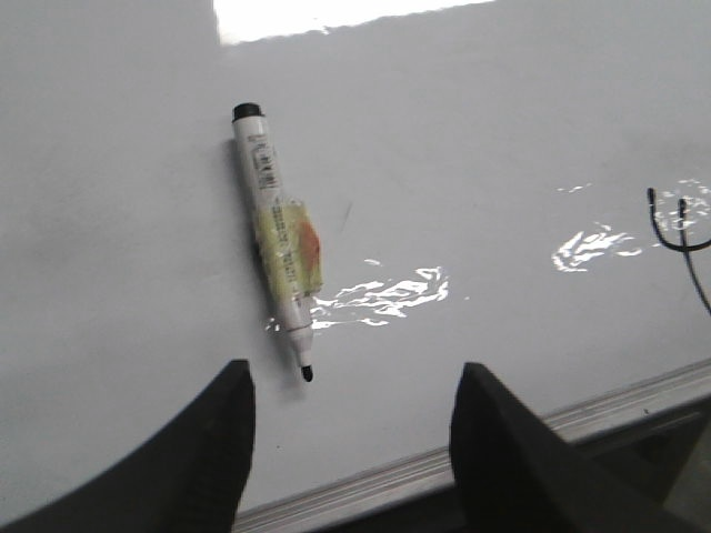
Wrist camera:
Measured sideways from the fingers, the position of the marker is 2.9 cm left.
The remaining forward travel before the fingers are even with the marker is 13.2 cm.
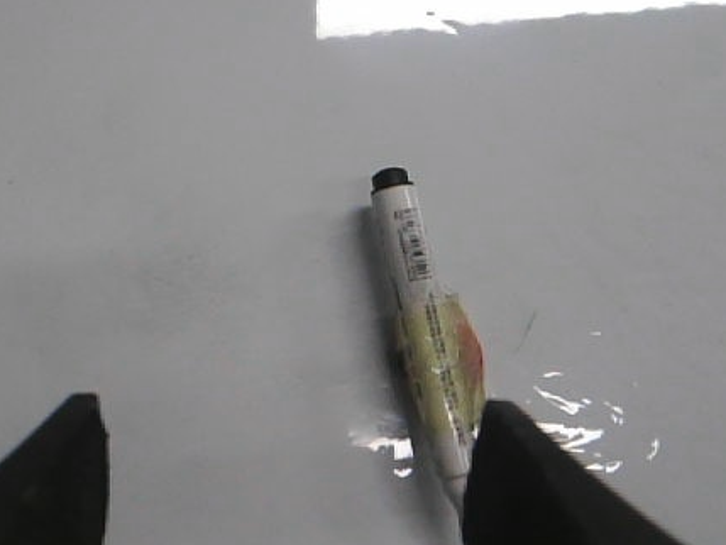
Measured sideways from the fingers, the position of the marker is 5.2 cm right.
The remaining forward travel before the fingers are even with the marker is 15.1 cm.
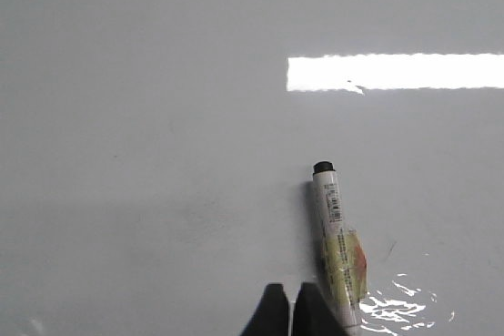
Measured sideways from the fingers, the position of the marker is 3.6 cm right.
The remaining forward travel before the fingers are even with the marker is 15.3 cm.
